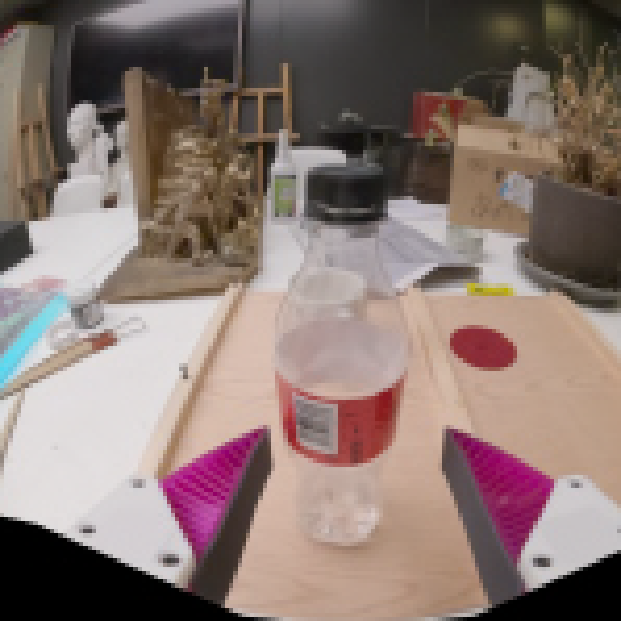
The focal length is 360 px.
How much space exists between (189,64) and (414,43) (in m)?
1.523

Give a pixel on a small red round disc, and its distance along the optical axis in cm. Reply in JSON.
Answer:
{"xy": [485, 348], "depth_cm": 42.3}

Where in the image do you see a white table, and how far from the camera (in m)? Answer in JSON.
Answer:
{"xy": [81, 418], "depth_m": 0.330}

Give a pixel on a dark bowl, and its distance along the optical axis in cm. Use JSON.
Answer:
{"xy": [581, 235], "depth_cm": 48.4}

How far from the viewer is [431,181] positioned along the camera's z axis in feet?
3.584

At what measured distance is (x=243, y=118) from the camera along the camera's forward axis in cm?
217.2

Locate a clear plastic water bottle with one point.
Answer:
(339,398)

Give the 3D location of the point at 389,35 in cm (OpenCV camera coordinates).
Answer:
(45.8, -183.4, 187.0)

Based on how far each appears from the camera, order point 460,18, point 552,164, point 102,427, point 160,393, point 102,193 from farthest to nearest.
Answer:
point 460,18 > point 102,193 > point 552,164 > point 160,393 > point 102,427

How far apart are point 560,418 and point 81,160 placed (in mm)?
2627

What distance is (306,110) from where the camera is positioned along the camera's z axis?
214.9 cm

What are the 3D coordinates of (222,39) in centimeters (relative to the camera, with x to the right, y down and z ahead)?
(-64.9, -174.5, 183.7)

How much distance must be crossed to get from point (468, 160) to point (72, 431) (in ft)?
3.116

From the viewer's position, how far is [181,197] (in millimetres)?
584

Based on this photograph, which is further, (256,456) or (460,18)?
(460,18)

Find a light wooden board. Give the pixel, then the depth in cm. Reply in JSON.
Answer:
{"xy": [560, 398], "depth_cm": 33.2}

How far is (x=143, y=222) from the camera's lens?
60.9cm

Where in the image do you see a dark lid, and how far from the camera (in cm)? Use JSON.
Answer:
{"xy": [343, 202], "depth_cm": 12.0}

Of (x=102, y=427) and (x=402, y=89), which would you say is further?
(x=402, y=89)

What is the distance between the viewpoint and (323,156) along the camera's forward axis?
5.532 feet

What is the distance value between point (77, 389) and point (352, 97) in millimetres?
2350

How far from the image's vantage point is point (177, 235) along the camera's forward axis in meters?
0.589

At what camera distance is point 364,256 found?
134 mm
